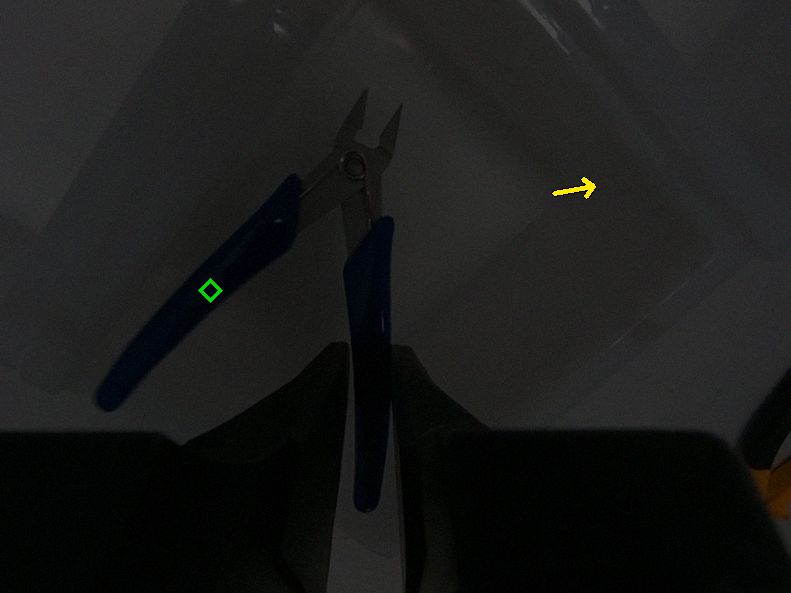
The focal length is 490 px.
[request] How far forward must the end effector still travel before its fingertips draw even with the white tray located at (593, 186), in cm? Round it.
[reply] around 7 centimeters
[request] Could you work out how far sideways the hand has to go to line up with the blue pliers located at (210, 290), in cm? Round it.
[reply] left: 5 centimeters
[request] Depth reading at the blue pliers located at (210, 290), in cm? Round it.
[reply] around 15 centimeters
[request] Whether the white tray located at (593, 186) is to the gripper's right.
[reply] yes
